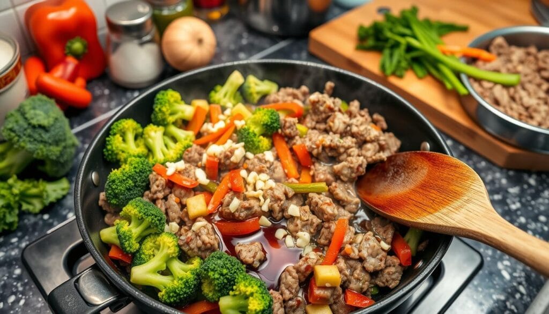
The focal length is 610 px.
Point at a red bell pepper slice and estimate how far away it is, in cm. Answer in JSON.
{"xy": [175, 177], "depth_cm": 47.6}
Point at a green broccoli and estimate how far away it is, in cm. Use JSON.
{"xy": [157, 272], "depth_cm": 43.3}
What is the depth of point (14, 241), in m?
0.513
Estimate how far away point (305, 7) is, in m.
0.700
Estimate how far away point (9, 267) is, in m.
0.496
